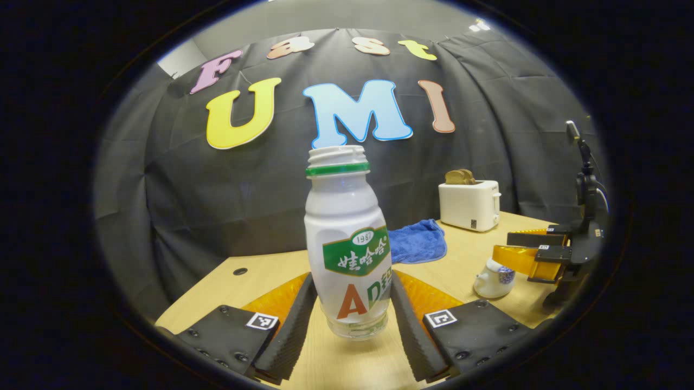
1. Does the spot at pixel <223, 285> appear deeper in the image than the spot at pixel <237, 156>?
no
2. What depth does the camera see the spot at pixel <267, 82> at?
0.552 m
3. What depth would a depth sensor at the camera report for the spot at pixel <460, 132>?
0.661 m
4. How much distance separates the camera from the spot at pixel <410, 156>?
0.638 m
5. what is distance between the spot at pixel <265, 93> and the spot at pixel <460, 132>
0.927 m
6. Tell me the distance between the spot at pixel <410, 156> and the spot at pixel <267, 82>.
0.749 m
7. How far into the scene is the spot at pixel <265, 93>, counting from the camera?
0.556 m
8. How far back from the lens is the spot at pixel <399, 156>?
0.633 m
